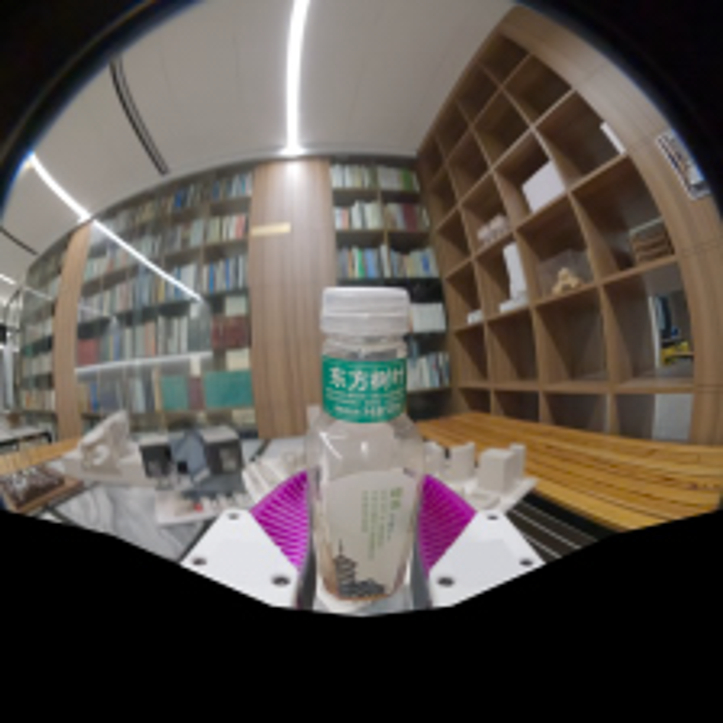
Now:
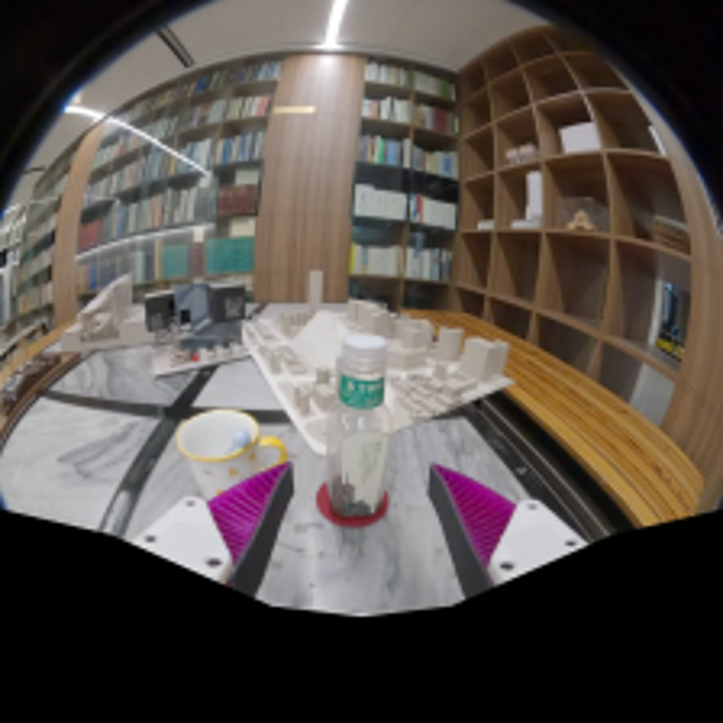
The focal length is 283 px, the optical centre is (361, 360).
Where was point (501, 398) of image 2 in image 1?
[527, 500]
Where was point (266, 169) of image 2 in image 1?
[252, 297]
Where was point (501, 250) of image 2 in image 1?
[495, 337]
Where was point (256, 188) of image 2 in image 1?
[245, 319]
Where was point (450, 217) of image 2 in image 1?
[439, 318]
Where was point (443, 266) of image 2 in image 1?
[442, 370]
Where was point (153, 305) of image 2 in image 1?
[149, 452]
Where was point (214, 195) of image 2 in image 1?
[205, 326]
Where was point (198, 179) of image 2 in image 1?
[188, 306]
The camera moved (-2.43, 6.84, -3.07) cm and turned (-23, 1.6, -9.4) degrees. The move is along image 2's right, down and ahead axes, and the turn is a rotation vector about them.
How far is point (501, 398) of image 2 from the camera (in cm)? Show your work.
Match in image 1: (527, 500)
Lens distortion: too large to triangulate
Depth by eye ≈ 90.0 cm
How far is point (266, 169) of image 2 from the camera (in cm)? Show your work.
Match in image 1: (252, 297)
Lens distortion: too large to triangulate
Depth by eye ≈ 178.1 cm
